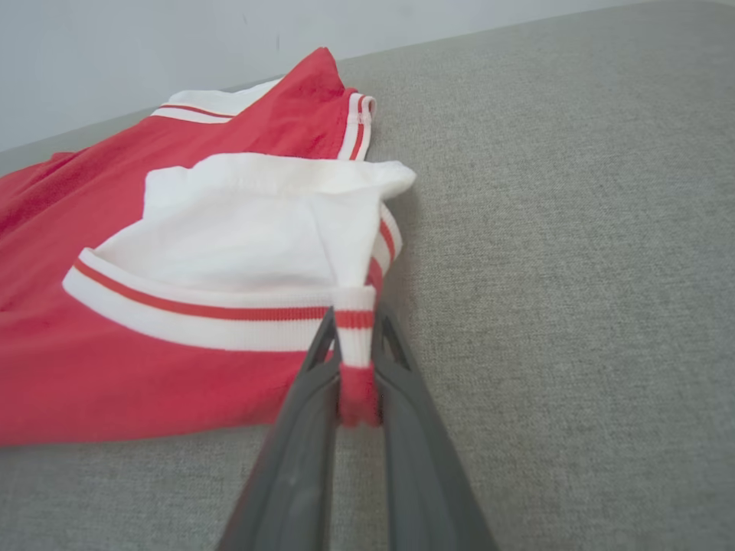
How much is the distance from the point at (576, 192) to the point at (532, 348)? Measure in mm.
My estimate is 83 millimeters.
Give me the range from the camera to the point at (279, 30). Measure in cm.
54.1 centimeters or so.
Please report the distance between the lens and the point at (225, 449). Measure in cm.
Roughly 12.7 centimeters.
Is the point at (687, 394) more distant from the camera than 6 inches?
nope
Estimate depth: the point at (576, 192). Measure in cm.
Maybe 16.8 centimeters.
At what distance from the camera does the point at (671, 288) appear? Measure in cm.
13.0 centimeters.
